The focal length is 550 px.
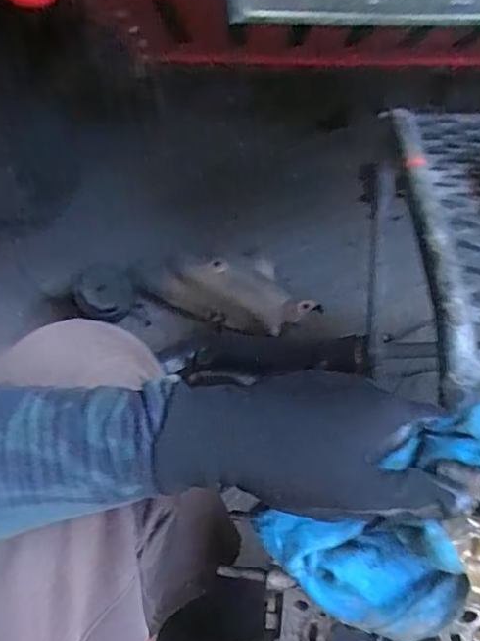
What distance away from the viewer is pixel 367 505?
0.255 m

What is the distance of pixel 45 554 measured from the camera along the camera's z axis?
32.9cm

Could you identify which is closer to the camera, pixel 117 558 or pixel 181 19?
pixel 117 558

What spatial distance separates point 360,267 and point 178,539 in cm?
83.4

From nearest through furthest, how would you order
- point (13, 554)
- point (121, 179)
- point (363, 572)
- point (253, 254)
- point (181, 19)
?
1. point (363, 572)
2. point (13, 554)
3. point (181, 19)
4. point (253, 254)
5. point (121, 179)

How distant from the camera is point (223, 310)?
111.0 cm

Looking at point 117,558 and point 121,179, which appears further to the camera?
point 121,179

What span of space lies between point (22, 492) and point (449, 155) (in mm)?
473

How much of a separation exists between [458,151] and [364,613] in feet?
1.447

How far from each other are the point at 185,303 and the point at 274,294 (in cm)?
20.9

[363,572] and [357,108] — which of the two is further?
[357,108]

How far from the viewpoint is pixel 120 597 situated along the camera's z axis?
358 mm

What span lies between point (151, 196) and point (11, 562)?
1396mm

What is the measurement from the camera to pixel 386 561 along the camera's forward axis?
11.65 inches

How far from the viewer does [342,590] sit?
0.299m

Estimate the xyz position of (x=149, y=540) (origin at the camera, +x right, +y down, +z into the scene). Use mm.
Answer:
(-67, 165, 394)

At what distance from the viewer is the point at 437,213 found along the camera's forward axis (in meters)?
0.458

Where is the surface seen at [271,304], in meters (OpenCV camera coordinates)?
(0.067, -0.019, 1.095)

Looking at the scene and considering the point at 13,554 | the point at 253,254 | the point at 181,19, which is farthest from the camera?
the point at 253,254

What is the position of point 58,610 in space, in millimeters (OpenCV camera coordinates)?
(-114, 182, 329)

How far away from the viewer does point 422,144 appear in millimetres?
557

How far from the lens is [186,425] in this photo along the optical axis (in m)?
0.265

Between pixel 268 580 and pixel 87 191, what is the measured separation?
1.401m
